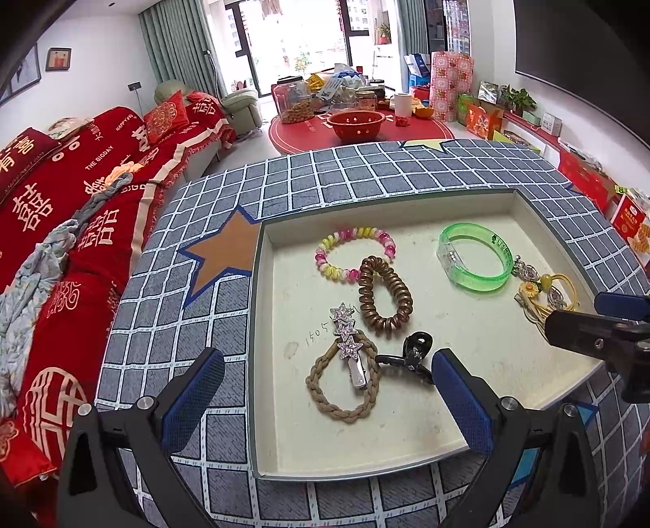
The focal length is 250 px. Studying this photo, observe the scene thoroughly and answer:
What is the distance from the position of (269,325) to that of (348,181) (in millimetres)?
222

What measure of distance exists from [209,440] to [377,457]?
0.388 feet

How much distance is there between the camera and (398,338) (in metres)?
0.17

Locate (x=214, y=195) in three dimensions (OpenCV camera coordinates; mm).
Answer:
(-185, -135, 363)

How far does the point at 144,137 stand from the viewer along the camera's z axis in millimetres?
1362

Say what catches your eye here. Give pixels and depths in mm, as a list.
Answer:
- white grid [365,170]: 333 mm
- tray [260,325]: 173 mm

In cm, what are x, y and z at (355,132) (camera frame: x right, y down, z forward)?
(8.1, -42.3, 63.9)

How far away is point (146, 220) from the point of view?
803mm

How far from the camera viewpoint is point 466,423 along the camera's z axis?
6.9 cm

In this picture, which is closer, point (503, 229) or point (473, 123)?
point (503, 229)

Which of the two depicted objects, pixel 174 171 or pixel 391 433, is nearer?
pixel 391 433

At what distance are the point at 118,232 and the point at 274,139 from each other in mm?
680

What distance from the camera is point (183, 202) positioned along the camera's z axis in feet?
1.20

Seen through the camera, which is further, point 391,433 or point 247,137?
point 247,137

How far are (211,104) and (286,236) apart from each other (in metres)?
2.09

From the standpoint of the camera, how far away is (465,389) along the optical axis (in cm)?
7.5

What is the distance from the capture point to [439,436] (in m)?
0.12

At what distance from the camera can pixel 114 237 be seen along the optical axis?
0.64 metres
